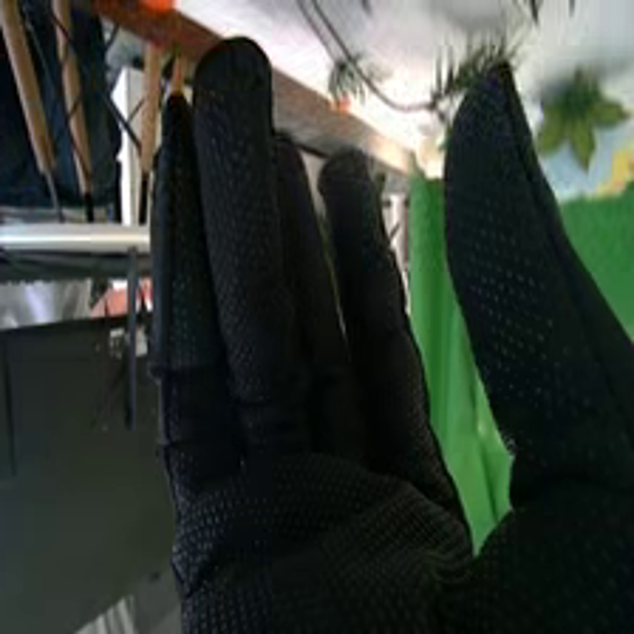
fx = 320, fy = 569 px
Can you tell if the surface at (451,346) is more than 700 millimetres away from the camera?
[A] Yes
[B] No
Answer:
A
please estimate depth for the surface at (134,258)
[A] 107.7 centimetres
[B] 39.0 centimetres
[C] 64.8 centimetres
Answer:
C
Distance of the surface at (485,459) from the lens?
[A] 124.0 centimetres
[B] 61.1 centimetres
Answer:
A
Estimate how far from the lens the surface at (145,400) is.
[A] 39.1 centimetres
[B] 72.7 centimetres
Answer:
B
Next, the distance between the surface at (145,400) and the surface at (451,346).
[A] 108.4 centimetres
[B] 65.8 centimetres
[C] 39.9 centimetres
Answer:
A
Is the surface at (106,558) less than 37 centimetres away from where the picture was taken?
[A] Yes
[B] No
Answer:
B
